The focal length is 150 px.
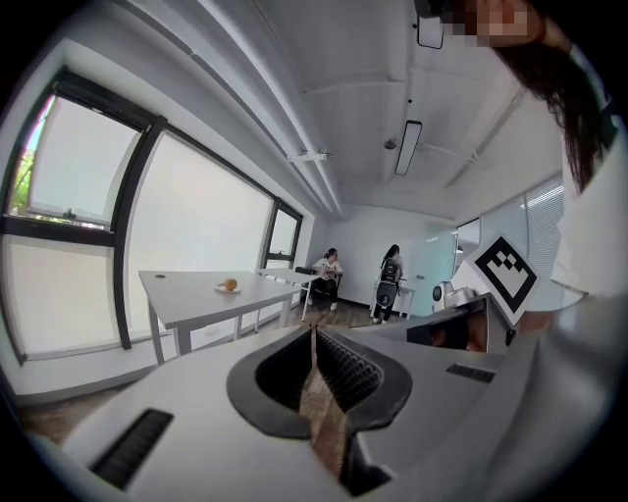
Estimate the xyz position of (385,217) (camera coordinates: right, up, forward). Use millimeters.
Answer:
(1548, 746, 3050)

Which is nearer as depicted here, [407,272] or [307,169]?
[307,169]

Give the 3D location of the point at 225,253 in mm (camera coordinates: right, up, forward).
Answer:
(-868, -26, 1303)

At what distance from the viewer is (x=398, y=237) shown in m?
2.96

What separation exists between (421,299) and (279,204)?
341.4 centimetres

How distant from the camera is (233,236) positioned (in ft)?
4.42

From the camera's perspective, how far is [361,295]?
10.151 feet

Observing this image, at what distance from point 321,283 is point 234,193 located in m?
2.11

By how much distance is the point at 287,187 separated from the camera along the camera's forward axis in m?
1.68

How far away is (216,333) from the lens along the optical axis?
103.2 centimetres

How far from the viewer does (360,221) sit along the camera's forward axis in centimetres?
317.5

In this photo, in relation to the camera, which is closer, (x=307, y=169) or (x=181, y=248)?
(x=181, y=248)

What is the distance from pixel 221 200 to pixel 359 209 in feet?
9.20

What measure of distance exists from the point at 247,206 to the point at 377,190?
279.3 cm

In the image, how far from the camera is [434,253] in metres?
2.75

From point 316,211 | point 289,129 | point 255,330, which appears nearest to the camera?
point 289,129

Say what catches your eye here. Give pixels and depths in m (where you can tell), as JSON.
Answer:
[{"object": "white table", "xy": [186, 295]}, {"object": "small plate", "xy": [223, 288], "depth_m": 0.714}]

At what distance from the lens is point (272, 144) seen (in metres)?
1.16
